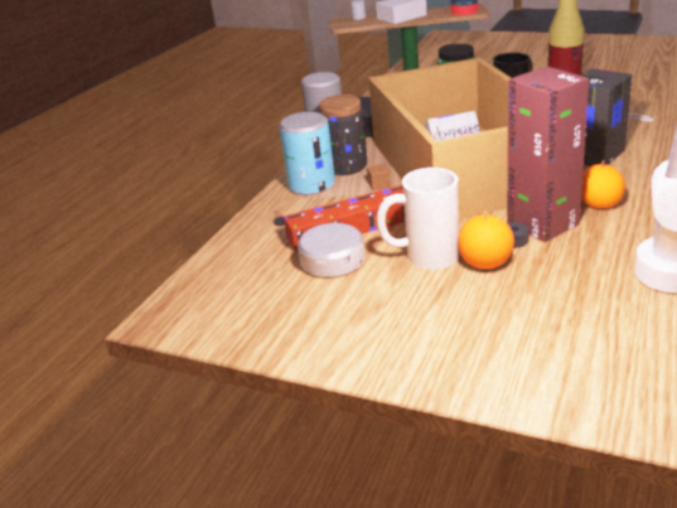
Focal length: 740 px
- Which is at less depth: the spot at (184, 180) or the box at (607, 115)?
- the box at (607, 115)
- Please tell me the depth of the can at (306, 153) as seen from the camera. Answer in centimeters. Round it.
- approx. 109 cm
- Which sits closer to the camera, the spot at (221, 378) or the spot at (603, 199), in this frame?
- the spot at (221, 378)
